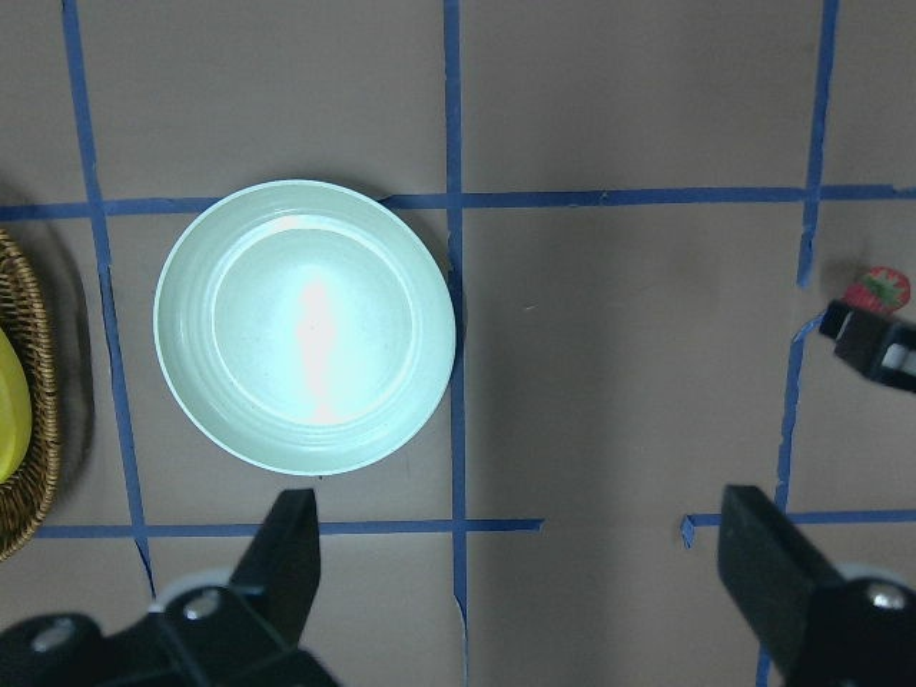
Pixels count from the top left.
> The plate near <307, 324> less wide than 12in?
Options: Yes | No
Yes
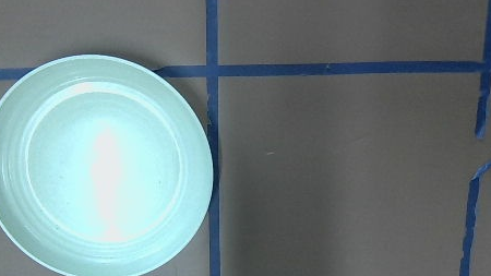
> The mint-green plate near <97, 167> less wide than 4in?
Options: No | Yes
No
